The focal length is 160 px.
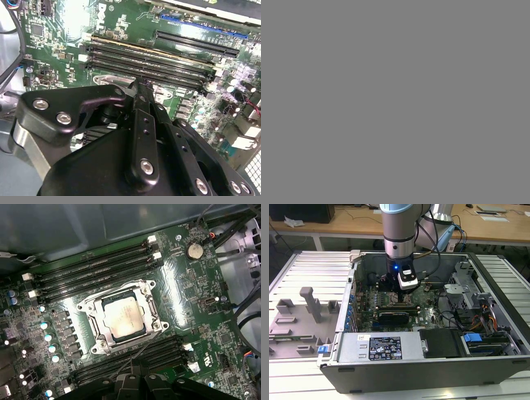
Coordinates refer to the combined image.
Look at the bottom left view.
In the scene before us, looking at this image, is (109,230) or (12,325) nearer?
(109,230)

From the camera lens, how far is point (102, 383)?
102 mm

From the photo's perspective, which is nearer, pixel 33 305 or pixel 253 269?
pixel 33 305

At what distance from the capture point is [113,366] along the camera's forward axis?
201 millimetres

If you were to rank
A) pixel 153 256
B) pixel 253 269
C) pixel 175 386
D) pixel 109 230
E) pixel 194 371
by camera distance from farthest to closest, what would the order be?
pixel 253 269 > pixel 194 371 > pixel 153 256 > pixel 109 230 > pixel 175 386

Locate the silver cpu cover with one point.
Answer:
[149,305]

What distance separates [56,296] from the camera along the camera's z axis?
0.192 meters

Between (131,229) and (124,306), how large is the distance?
0.293 feet

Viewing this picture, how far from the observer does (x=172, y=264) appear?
0.208m

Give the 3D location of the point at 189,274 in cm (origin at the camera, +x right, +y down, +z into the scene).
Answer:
(7.8, -3.9, 21.1)

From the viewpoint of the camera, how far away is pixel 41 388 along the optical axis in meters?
0.194

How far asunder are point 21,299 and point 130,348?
145 millimetres

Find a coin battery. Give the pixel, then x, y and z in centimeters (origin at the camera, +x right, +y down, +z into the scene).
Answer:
[194, 250], at (8.2, -6.7, 20.5)

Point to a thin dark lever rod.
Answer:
[142,348]

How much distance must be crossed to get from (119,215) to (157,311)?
11.7cm

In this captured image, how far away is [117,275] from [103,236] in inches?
1.88

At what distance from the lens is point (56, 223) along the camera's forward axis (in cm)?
13.1

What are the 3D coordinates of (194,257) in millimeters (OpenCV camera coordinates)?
(82, -59, 205)

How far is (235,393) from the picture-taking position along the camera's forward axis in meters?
0.219

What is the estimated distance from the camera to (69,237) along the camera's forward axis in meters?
0.161
